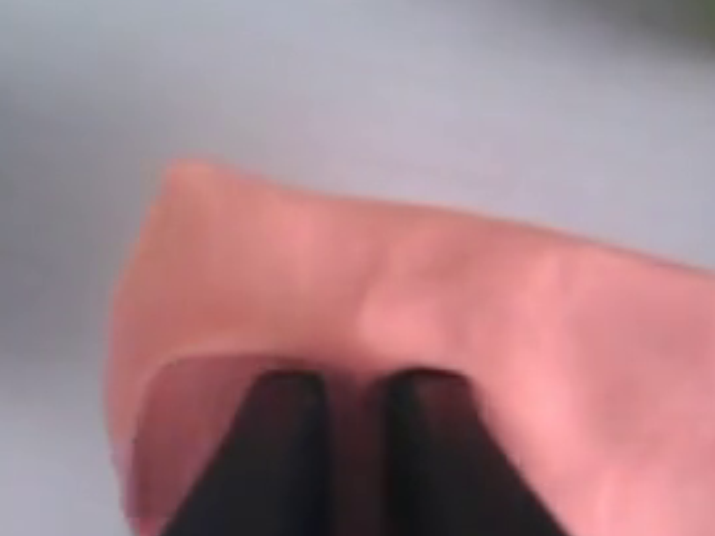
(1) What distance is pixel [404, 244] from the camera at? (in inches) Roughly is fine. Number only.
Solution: 5
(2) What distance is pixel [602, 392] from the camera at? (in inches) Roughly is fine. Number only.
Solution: 5
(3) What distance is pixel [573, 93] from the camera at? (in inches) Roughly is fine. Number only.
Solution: 6
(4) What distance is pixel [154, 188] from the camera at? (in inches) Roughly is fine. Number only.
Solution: 6
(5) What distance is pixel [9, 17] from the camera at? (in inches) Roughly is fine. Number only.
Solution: 6
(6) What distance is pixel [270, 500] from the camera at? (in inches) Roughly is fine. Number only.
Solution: 4
